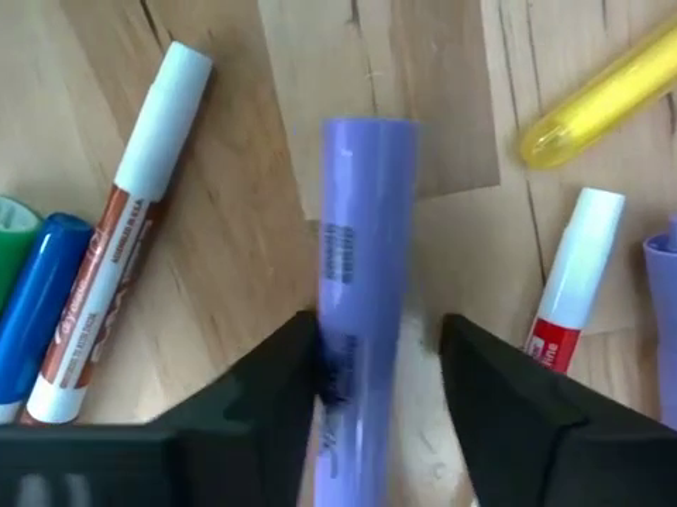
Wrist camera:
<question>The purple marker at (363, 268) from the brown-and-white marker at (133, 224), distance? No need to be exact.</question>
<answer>About 46 mm</answer>
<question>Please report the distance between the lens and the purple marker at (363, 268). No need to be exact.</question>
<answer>About 84 mm</answer>
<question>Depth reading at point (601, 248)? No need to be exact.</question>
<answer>About 91 mm</answer>
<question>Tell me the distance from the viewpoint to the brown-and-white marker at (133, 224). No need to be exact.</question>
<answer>About 91 mm</answer>
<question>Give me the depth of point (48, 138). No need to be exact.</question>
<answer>About 90 mm</answer>
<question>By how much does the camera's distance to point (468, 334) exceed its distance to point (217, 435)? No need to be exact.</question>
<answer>About 50 mm</answer>
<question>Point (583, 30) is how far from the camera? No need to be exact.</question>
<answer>About 83 mm</answer>
